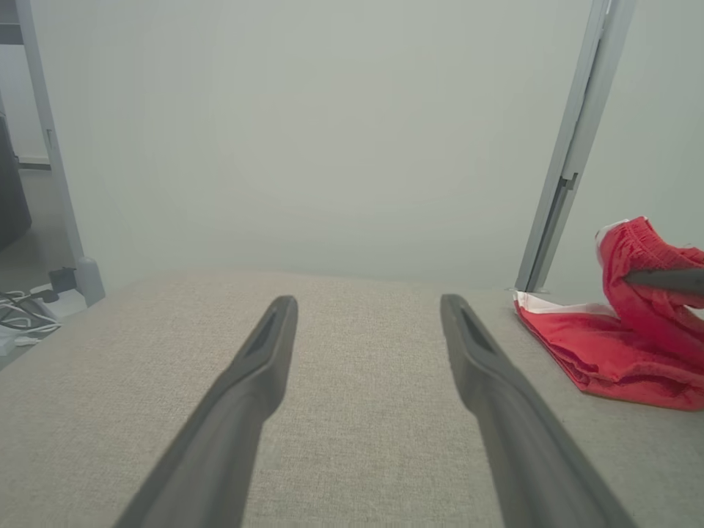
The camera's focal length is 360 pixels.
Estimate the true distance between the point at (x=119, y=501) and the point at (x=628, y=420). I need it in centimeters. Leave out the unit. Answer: 35.0
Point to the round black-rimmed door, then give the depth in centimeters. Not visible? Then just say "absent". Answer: absent
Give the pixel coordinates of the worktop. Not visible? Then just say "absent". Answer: (x=361, y=410)
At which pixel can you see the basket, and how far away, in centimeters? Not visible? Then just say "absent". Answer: absent
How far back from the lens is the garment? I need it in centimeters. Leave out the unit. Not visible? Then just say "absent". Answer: 29.5
